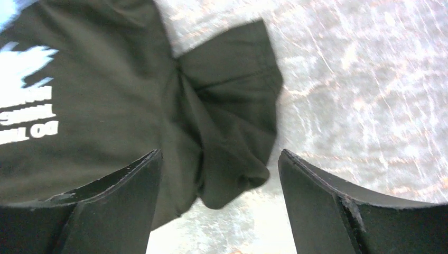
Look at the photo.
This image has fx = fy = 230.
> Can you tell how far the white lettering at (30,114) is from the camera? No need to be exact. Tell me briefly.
Somewhere near 21 cm.
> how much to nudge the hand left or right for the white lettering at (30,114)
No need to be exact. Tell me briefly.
About 18 cm to the left.
